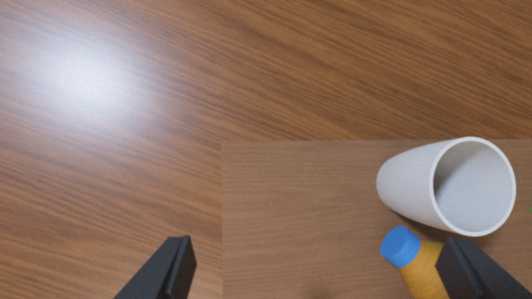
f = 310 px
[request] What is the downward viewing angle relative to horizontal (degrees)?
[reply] 82
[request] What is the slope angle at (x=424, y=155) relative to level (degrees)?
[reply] 89
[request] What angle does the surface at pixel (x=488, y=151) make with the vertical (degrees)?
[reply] 0
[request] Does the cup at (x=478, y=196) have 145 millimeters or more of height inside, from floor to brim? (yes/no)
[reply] No.
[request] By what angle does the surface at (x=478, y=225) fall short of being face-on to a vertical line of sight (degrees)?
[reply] 90
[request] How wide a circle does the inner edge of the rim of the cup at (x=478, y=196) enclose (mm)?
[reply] 59
